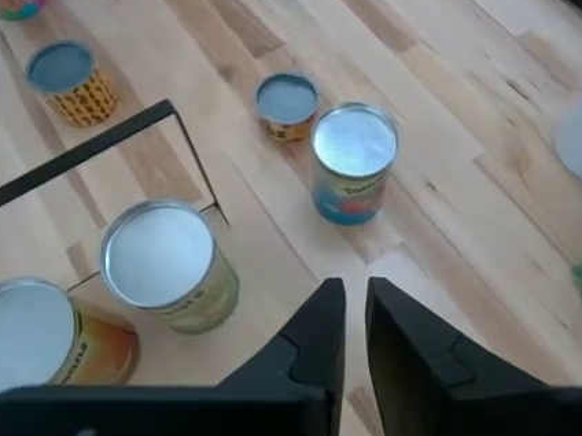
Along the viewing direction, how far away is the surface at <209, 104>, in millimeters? Approximately 481mm.
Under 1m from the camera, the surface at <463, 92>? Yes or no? yes
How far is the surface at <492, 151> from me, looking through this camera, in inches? Around 17.4in.
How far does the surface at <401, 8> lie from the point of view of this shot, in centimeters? Approximately 52.2cm.
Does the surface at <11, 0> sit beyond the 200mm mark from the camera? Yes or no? yes
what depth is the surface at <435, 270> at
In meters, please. About 0.398m from the camera.
